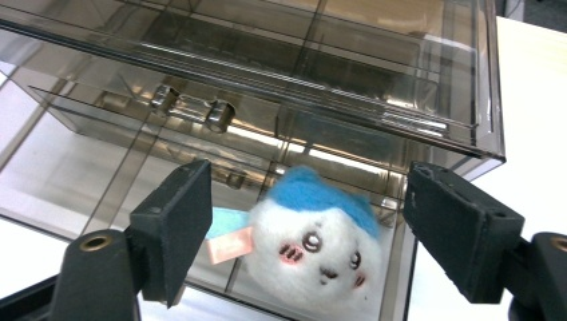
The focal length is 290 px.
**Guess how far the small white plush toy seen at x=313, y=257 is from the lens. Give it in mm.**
112 mm

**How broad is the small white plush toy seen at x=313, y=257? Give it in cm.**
5.6 cm

